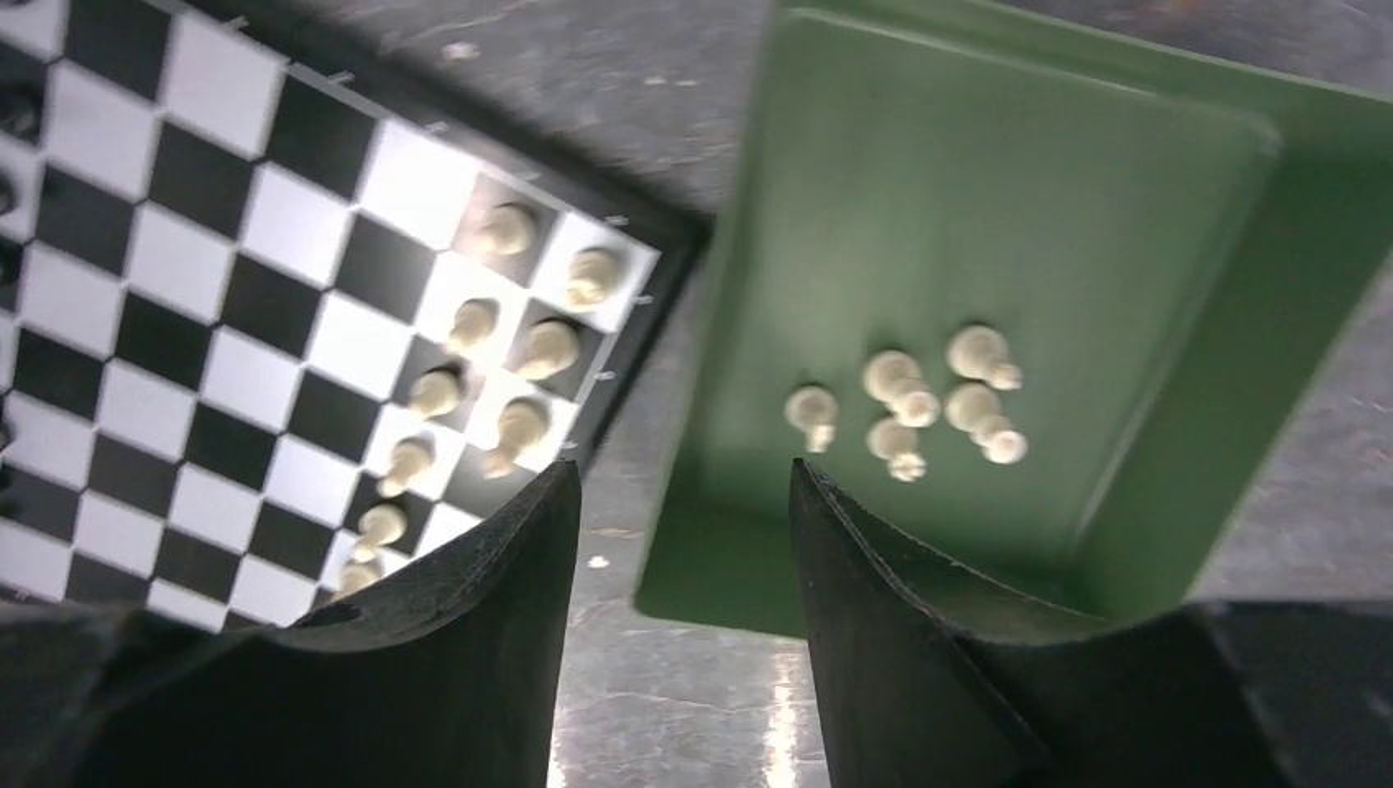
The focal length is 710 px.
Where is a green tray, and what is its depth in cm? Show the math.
Pixel: (1071, 184)
Endpoints: (708, 283), (1288, 416)
Size in the image = √((1288 − 708)² + (416 − 283)²) = 595 px
Actual size ≈ 18.6 cm
Depth = focal length × actual size ÷ size in the image = 710 × 18.6 ÷ 595 = 22.2 cm
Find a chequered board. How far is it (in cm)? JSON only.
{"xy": [234, 230], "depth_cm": 23.7}
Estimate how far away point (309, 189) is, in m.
0.231
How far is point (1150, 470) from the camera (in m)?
0.263
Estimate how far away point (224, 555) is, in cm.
29.0
